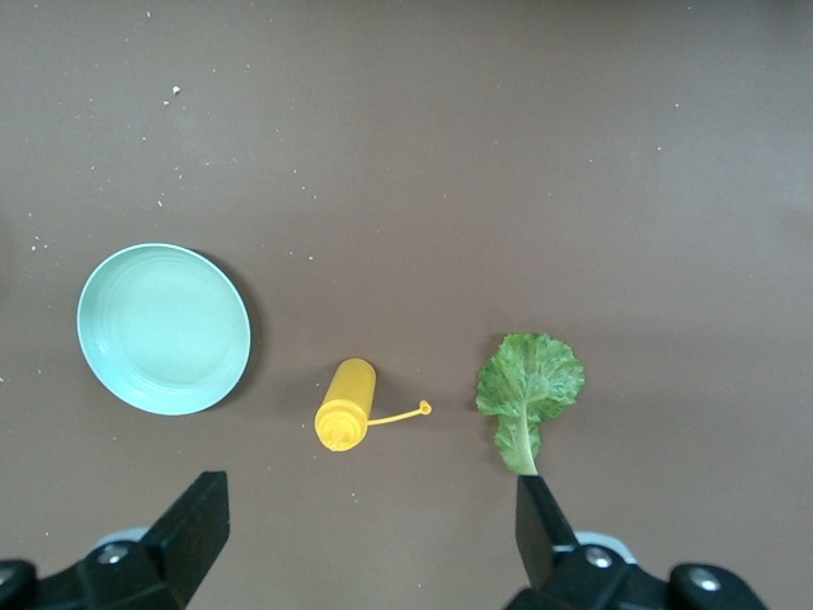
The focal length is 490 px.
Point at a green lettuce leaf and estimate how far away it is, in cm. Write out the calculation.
Position in the image: (530, 381)
Edges: (496, 445), (553, 339)
Apparent size = sqrt((553 - 496)^2 + (445 - 339)^2) = 120 px
Physical size: about 13.9 cm
Distance from the camera = focal length * physical size / apparent size = 490 * 13.9 / 120 = 56.8 cm
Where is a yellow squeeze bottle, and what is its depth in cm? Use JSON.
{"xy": [347, 404], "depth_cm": 43.5}
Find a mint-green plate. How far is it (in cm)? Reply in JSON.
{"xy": [164, 329], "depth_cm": 57.0}
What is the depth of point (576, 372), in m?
0.551
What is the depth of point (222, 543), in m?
0.143
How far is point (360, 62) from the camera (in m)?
0.514
